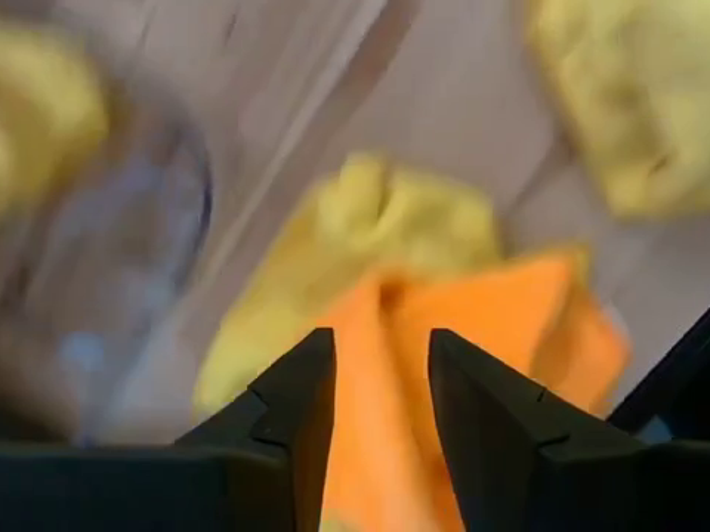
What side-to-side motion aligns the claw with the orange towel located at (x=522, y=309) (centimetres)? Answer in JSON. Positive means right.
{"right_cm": 6.3}
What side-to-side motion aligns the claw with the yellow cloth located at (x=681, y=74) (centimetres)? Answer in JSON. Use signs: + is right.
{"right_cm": 10.9}
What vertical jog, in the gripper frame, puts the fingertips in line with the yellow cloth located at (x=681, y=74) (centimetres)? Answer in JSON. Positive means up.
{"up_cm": 6.3}
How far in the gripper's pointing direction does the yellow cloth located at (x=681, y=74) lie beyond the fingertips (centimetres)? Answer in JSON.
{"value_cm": 8.5}
